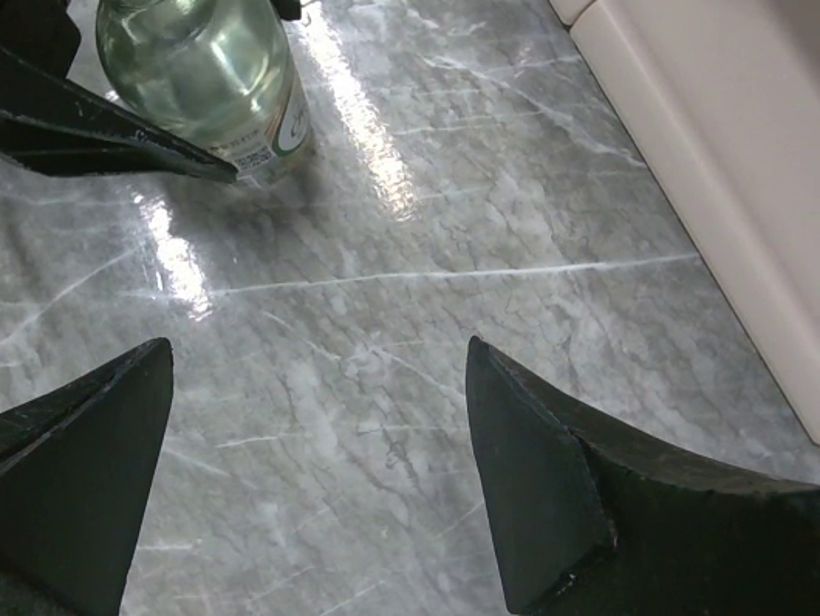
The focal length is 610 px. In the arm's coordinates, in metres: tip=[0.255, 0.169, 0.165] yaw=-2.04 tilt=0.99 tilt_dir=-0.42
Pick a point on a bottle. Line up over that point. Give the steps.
Bottle: pixel (195, 58)
Going straight down, the gripper lands at: (353, 351)
Error right in the image ≈ -0.041 m
Error up in the image ≈ 0.091 m
Image right, in the arm's axes = (cos(yaw), sin(yaw)) = (cos(-2.04), sin(-2.04)) = (-0.452, -0.892)
Image up, in the arm's axes = (-sin(yaw), cos(yaw)) = (0.892, -0.452)
Move = error right × image right + error up × image up = -0.041 × (-0.452, -0.892) + 0.091 × (0.892, -0.452) = (0.100, -0.005) m
New position = tip + move = (0.255, 0.169) + (0.100, -0.005) = (0.355, 0.164) m
Distance to move = √(0.100² + (-0.005)²) = 0.100 m
Lined up before the move (within 0.02 m)? 0.100 ≥ 0.02, so no
